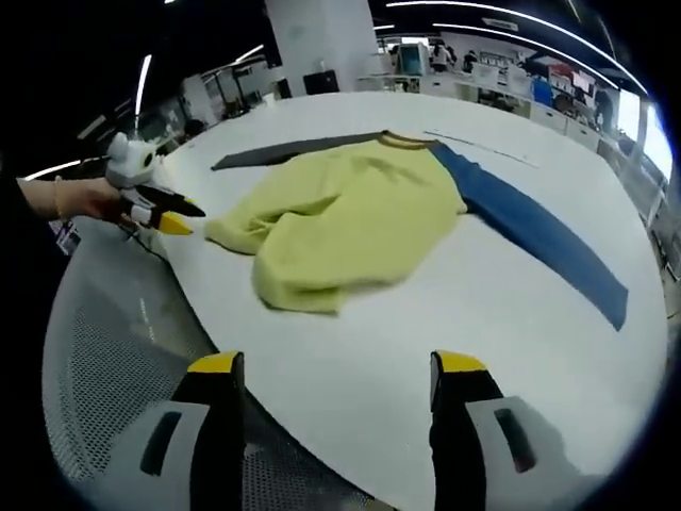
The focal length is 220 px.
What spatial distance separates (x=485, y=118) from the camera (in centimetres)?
52.0

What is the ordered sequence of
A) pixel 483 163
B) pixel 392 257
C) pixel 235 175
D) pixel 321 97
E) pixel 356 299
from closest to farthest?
pixel 356 299 < pixel 392 257 < pixel 483 163 < pixel 235 175 < pixel 321 97

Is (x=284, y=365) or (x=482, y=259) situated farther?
(x=482, y=259)

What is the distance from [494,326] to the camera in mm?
152

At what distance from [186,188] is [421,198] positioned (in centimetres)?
58.8

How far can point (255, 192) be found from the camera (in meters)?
0.374

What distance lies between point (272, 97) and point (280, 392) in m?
1.799

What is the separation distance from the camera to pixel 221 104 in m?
4.381

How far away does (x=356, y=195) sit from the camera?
297 millimetres

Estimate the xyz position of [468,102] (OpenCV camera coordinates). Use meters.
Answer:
(0.579, -0.671, 0.683)

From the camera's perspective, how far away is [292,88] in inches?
106.68

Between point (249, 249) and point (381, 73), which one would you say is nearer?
point (249, 249)

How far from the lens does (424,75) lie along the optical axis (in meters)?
1.579

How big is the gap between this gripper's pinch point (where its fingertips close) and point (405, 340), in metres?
0.060

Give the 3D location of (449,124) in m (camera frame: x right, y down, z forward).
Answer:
(0.313, -0.365, 0.485)

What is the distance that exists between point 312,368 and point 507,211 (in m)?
0.297

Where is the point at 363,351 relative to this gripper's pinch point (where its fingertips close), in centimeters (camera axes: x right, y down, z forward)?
(1.0, 2.1, 3.9)

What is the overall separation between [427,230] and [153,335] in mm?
371

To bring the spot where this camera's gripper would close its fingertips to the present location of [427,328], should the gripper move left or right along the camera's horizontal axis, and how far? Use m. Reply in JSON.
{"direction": "right", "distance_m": 0.064}

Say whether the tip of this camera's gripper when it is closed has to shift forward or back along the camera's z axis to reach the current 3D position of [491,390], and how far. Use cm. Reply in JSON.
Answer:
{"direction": "back", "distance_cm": 6.4}

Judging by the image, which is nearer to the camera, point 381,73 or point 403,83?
point 381,73

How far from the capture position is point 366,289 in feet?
0.673

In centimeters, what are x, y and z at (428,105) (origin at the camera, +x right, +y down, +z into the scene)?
(34.1, -55.6, 64.6)

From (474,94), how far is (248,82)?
5.176m

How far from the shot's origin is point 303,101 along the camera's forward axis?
3.485ft

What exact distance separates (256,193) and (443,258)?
0.315 m

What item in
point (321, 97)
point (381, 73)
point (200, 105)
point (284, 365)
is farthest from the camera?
point (200, 105)
